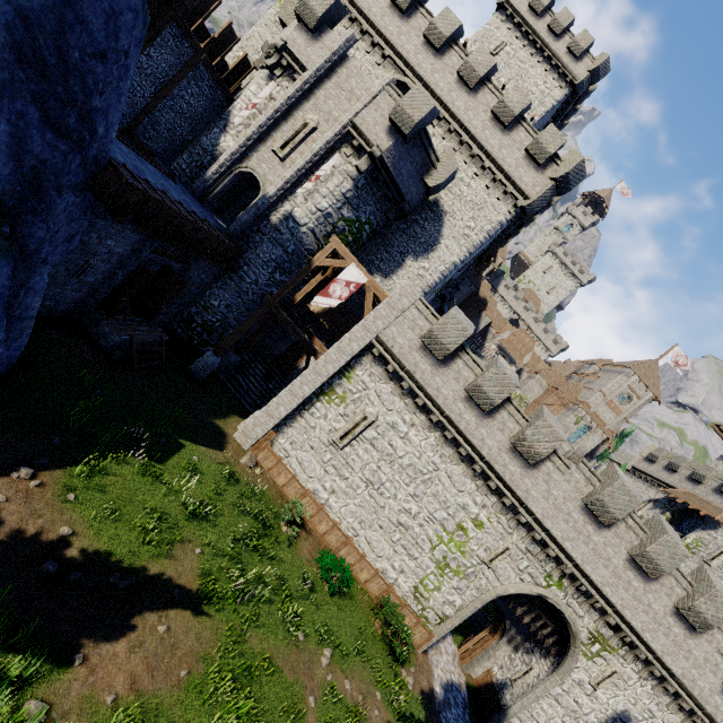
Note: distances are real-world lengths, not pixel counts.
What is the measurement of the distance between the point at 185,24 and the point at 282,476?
19903mm

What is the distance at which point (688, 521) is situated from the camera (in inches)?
1315

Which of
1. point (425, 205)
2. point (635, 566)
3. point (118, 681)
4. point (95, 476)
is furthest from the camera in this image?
point (425, 205)

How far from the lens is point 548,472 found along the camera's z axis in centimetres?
1596

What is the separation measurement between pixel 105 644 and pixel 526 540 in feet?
52.0

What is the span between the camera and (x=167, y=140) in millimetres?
18922

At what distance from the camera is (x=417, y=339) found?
16.1m

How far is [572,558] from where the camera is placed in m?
16.0

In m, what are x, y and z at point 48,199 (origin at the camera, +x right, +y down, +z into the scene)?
(-7.34, -3.80, 8.47)

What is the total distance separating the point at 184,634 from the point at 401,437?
1059cm

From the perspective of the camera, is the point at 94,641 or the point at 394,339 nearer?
the point at 94,641

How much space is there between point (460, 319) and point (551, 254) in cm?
7664

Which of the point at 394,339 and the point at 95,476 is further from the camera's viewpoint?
the point at 394,339

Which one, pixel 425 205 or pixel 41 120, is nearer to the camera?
pixel 41 120

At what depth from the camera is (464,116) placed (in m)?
21.4

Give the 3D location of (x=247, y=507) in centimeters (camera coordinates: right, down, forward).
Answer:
(-438, 565, 1395)

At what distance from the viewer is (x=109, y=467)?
1041 centimetres

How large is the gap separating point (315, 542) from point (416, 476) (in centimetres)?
556

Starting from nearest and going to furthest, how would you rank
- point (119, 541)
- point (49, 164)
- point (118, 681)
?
point (118, 681)
point (49, 164)
point (119, 541)

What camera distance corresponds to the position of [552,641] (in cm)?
1738

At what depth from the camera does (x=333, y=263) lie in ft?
56.8

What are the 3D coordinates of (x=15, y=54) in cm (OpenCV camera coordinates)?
(-645, -571, 673)

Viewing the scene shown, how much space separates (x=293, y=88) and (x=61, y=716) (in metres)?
23.0
